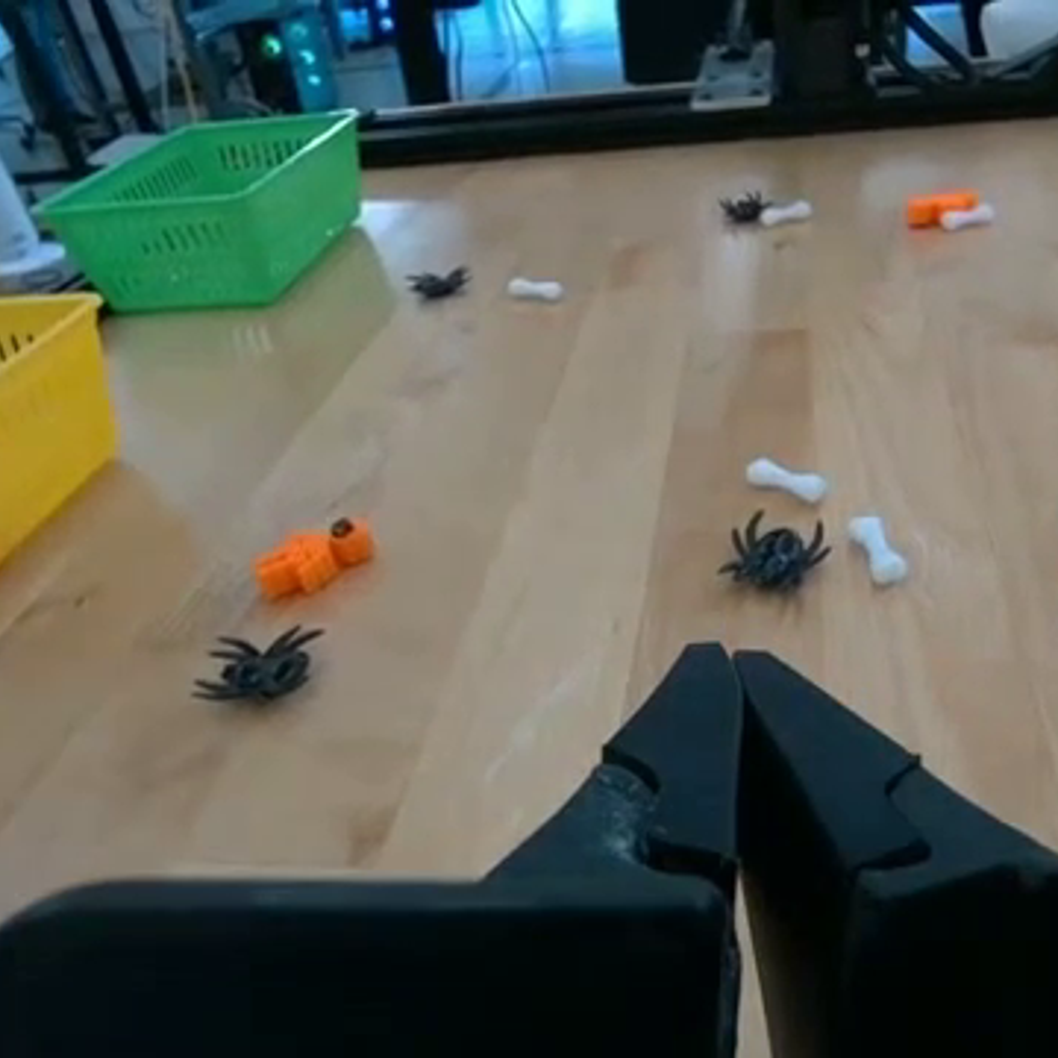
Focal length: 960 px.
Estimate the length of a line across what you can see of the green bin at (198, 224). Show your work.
True size ≈ 15.6 cm
Edge pixels: (52, 229), (360, 203)
Apparent size = √((360 − 52)² + (229 − 203)²) = 309 px
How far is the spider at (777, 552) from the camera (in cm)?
26.2
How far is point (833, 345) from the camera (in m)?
0.361
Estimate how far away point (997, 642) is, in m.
0.225
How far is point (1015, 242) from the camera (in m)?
0.419
